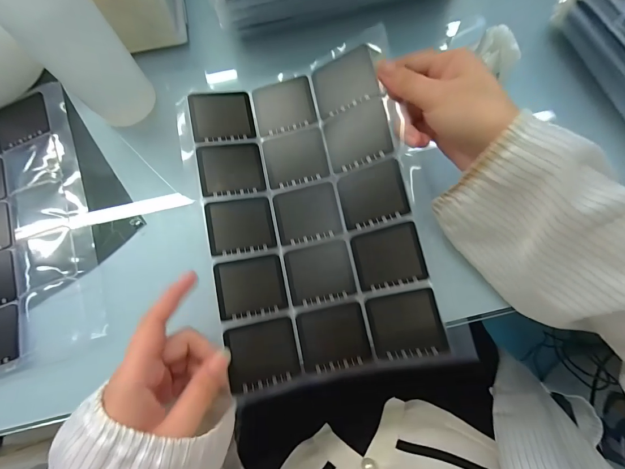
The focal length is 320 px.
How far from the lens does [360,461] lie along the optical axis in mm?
299

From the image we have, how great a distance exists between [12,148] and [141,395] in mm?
302

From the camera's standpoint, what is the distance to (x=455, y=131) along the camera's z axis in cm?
22.9

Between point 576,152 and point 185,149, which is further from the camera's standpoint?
point 185,149

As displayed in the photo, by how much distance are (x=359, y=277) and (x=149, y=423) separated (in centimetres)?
17.6

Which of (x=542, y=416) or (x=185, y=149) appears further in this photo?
(x=542, y=416)

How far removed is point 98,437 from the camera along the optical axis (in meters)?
0.180

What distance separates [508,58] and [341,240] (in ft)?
0.796

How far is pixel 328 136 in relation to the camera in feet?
0.944

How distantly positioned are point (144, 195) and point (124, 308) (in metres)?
0.114

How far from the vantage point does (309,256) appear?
0.276 m

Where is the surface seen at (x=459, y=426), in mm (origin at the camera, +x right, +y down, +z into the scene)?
(149, 193, 321)

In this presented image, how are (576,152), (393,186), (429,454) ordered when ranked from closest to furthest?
(576,152) < (393,186) < (429,454)

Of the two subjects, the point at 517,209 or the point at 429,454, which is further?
the point at 429,454

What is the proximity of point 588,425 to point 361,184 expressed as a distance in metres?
0.426

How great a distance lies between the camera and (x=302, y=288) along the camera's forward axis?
0.889 ft

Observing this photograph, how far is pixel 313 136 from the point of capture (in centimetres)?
29.1

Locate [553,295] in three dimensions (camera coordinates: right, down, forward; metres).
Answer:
(0.174, 0.044, 0.230)

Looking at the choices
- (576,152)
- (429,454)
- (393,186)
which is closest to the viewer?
(576,152)

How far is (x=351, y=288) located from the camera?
10.52 inches

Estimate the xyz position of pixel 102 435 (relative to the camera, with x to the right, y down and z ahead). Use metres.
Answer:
(-0.119, 0.114, 0.180)

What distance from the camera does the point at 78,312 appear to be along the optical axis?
0.275 metres

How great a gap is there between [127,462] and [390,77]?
311mm
